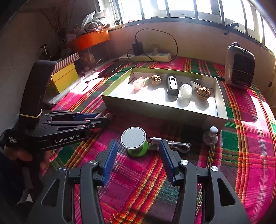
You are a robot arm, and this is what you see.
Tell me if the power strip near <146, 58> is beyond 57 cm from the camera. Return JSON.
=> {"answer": false}
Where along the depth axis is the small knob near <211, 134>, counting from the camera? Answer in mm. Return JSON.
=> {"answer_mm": 125}
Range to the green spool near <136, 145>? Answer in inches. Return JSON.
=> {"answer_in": 5}
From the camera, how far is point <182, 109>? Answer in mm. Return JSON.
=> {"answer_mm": 148}
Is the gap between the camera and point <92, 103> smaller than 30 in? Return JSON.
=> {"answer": true}
